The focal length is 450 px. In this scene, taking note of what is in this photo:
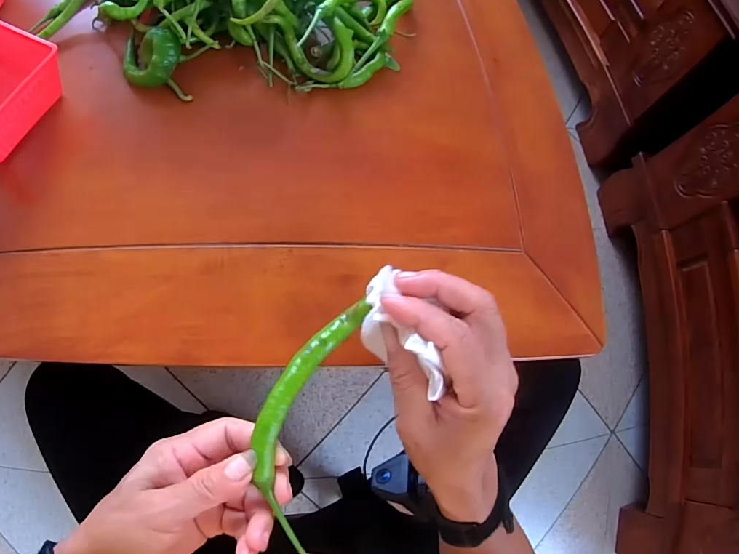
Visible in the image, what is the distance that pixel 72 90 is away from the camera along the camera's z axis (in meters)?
0.311

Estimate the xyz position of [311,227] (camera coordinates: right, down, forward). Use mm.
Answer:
(-41, -36, 324)

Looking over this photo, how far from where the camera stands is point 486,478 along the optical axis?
25.1cm

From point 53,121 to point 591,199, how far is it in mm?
1232

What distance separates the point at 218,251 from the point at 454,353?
0.183m

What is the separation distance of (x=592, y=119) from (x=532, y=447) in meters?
1.003

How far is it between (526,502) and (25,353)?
99.8 centimetres

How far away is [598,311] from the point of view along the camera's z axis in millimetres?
365

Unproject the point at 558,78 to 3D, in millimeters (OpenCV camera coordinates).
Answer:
(664, -651, 1302)

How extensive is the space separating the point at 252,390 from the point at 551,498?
74.5 centimetres

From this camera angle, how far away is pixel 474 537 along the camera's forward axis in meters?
0.259

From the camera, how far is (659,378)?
914 mm

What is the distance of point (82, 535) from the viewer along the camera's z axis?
0.176 m

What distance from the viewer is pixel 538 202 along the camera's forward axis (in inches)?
14.75

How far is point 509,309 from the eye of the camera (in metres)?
0.340

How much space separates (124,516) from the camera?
7.01 inches

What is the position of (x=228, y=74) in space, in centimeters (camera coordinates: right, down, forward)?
(-11.0, -17.5, 34.0)
